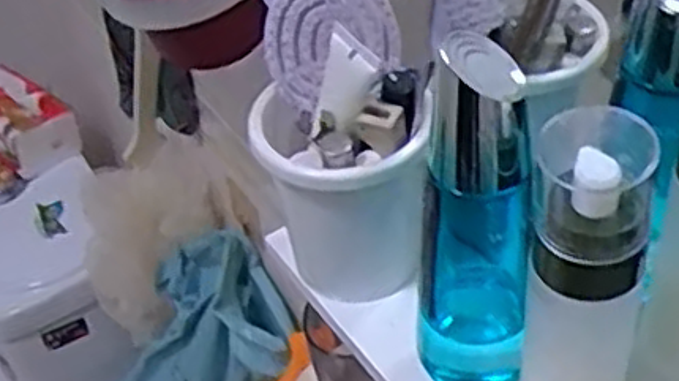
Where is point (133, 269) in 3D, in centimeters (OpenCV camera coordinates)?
(-20.2, 7.8, 96.7)

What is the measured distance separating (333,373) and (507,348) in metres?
0.23

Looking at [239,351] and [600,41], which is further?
[239,351]

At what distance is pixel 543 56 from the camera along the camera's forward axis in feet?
1.51

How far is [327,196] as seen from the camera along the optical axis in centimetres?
45.2

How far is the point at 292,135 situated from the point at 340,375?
0.729ft

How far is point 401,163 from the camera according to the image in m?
0.44

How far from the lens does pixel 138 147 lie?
3.007 ft

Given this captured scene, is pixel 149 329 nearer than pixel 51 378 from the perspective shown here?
Yes

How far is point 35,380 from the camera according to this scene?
115.7cm

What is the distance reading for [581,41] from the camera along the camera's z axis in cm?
48.0

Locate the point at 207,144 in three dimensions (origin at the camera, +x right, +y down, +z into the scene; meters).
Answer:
(-0.124, -0.043, 0.925)

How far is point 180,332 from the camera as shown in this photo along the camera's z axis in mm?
970

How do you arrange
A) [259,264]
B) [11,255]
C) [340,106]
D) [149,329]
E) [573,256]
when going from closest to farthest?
[573,256] → [340,106] → [259,264] → [149,329] → [11,255]

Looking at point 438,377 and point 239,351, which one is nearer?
point 438,377

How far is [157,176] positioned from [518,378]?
1.935 ft

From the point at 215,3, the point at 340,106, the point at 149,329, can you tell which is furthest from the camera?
the point at 149,329

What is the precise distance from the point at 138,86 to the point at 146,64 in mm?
46

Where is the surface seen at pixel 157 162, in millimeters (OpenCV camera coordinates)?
(-174, -27, 942)

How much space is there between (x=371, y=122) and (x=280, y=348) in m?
0.47

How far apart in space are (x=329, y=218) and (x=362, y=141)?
0.151 ft

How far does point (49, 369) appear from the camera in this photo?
1144 millimetres

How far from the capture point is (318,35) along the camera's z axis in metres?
0.47
